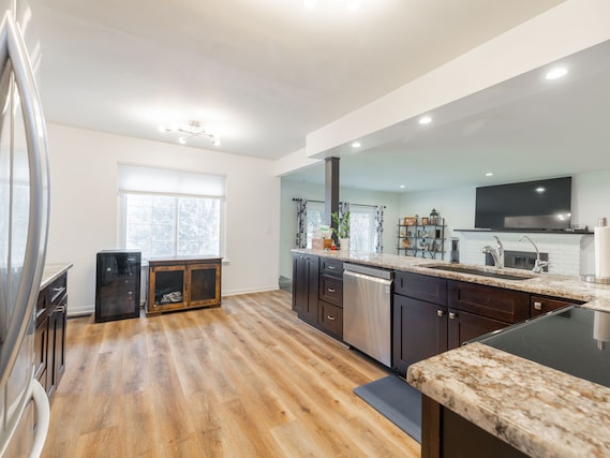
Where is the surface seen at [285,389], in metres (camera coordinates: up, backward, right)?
(-1.22, -2.18, -0.14)

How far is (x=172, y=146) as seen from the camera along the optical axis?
469 centimetres

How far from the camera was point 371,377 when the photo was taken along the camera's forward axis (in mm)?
2360

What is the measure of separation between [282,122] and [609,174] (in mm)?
5982

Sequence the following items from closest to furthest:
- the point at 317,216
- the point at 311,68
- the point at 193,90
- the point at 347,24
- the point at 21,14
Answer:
the point at 21,14, the point at 347,24, the point at 311,68, the point at 193,90, the point at 317,216

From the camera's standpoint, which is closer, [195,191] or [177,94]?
[177,94]

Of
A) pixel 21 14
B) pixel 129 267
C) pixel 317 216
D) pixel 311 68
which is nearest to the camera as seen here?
pixel 21 14

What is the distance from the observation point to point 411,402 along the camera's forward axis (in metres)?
1.99

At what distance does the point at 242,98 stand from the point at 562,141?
4060 mm

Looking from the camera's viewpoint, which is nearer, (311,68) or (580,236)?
(311,68)

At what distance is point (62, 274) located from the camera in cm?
213

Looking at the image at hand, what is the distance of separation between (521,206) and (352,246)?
165 inches

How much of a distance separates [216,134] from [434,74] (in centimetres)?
283

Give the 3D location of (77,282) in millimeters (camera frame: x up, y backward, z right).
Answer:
(-736, -4060, -3115)

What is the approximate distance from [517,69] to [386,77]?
0.99 m

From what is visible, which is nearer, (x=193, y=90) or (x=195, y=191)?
(x=193, y=90)

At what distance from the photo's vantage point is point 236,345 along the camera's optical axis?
2.99m

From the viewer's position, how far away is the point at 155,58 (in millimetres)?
2330

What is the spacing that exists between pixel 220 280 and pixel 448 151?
4027 millimetres

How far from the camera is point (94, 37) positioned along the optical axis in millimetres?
2104

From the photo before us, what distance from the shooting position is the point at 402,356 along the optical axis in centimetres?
232

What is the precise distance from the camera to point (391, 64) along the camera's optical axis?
2.26 meters

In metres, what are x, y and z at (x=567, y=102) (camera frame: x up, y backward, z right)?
(1.18, -2.57, 2.46)
